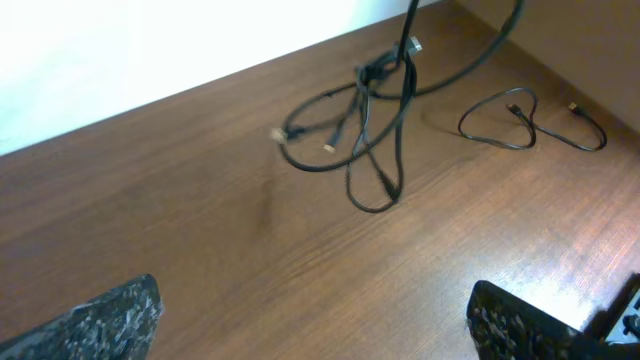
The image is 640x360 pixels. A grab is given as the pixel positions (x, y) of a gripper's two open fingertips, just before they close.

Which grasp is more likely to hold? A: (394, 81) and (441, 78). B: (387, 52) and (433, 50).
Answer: B

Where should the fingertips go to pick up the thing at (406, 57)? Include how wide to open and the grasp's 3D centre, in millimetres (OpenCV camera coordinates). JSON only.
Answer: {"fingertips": [[388, 55], [434, 53]], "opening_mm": 90, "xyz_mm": [156, -215, 551]}

